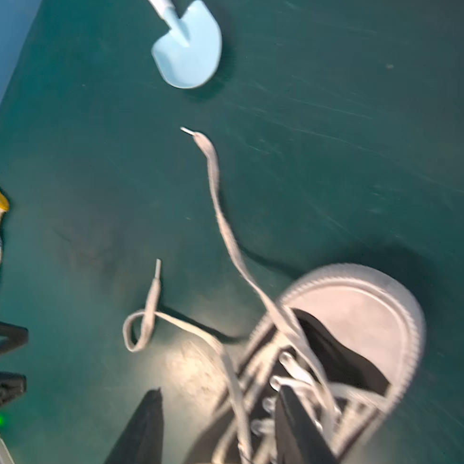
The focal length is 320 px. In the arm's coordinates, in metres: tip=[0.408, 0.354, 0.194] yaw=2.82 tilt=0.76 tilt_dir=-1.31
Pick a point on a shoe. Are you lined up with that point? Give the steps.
Shoe: pixel (338, 339)
Where the gripper would land if lowered vertically: (306, 329)
Gap right in the image ≈ 0.020 m
Gap up in the image ≈ -0.004 m
Image right, in the arm's axes = (cos(yaw), sin(yaw)) = (cos(2.82), sin(2.82)) = (-0.949, 0.316)
Image up, in the arm's axes = (-sin(yaw), cos(yaw)) = (-0.316, -0.949)
Move = gap right · image right + gap up · image up = 0.020 · (-0.949, 0.316) + (-0.004) · (-0.316, -0.949) = (-0.018, 0.010) m
New position = tip + move = (0.408, 0.354) + (-0.018, 0.010) = (0.390, 0.364) m
Distance to move = √((-0.018)² + 0.010²) = 0.021 m
Lined up (within 0.02 m)? 0.021 ≥ 0.02, so no
